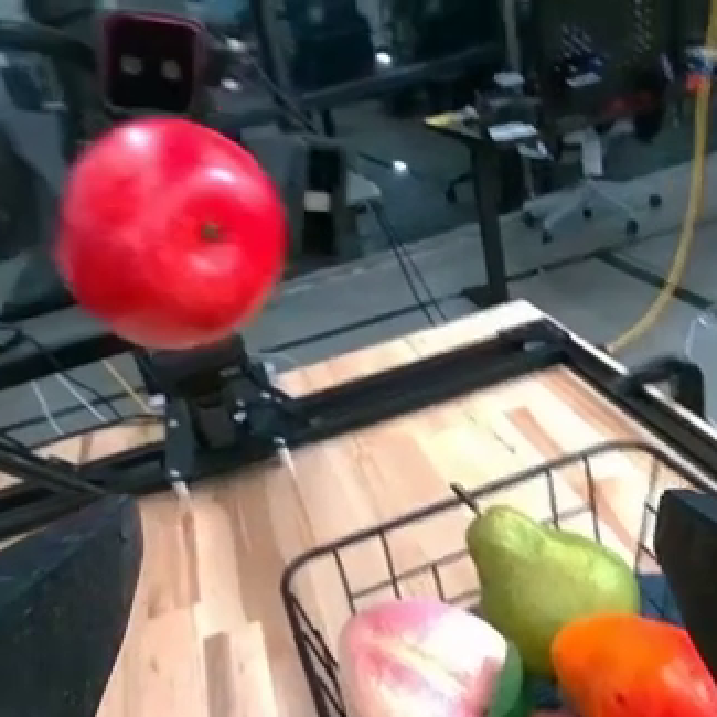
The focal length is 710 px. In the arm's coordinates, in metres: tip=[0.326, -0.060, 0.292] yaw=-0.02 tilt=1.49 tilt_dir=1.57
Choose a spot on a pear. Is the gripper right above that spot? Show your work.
Pear: at (548, 581)
Going straight down, the gripper lands: below the image
Error right in the image ≈ 0.053 m
Error up in the image ≈ 0.187 m
Image right, in the arm's axes = (cos(yaw), sin(yaw)) = (cos(-0.02), sin(-0.02)) = (1.000, -0.020)
Image up, in the arm's axes = (-sin(yaw), cos(yaw)) = (0.020, 1.000)
Move = error right * image right + error up * image up = 0.053 * (1.000, -0.020) + 0.187 * (0.020, 1.000) = (0.057, 0.186) m
New position = tip + move = (0.326, -0.060) + (0.057, 0.186) = (0.383, 0.126) m
Length of the move = sqrt(0.057^2 + 0.186^2) = 0.195 m
Lined up (within 0.02 m)? 0.195 >= 0.02, so no
